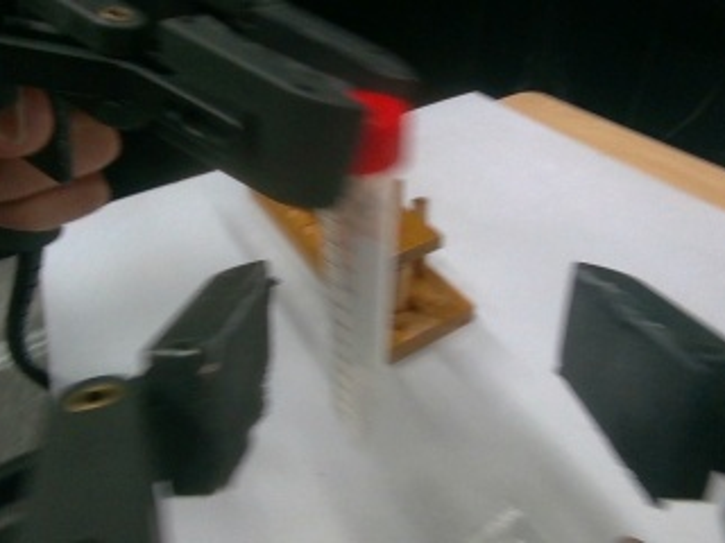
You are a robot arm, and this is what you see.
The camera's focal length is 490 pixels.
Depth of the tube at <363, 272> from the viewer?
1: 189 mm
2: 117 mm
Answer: 2
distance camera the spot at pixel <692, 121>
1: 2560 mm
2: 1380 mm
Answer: 2
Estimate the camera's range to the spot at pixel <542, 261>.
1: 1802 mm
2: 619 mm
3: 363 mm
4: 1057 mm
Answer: 3
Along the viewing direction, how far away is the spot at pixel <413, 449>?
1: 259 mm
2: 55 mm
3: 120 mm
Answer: 1
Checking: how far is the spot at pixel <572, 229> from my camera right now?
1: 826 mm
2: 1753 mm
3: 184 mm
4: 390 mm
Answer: 4
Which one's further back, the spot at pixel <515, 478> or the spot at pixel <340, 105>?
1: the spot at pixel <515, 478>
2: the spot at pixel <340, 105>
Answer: 1
